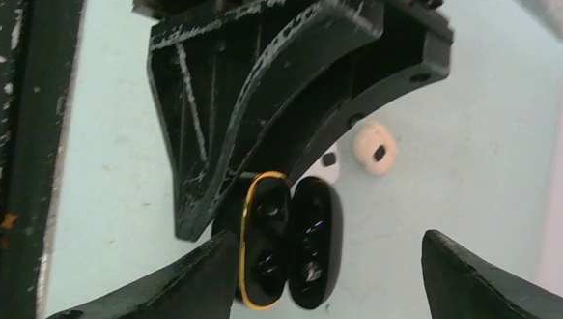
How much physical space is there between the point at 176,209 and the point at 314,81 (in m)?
0.08

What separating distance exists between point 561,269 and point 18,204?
0.73 m

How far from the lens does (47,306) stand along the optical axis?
29.9cm

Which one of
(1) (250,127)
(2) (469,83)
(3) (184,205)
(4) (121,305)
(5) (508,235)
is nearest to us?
(4) (121,305)

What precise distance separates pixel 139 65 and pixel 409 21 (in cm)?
24.2

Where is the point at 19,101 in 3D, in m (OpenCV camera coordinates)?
(-0.168, -0.036, 0.291)

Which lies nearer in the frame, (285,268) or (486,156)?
(285,268)

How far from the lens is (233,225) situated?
15.8 centimetres

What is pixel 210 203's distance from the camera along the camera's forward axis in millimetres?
164

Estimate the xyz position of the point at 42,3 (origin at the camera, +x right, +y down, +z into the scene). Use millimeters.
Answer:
(-154, -101, 295)

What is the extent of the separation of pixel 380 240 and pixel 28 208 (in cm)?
33.2

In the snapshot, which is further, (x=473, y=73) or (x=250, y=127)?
(x=473, y=73)

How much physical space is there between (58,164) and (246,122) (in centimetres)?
21.3

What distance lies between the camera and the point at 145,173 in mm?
329

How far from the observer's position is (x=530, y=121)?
621 millimetres

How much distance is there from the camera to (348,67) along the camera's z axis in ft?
0.51

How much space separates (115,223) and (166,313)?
252 mm

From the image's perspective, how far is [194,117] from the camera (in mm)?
165

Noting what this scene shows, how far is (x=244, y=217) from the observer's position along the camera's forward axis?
15.4 centimetres

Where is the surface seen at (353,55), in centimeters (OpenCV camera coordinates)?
(2.7, -3.8, 15.4)

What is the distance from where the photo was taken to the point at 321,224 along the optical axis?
0.531 feet

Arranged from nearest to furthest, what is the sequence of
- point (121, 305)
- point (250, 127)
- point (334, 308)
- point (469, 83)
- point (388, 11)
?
1. point (121, 305)
2. point (388, 11)
3. point (250, 127)
4. point (334, 308)
5. point (469, 83)

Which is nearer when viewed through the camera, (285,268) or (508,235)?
(285,268)
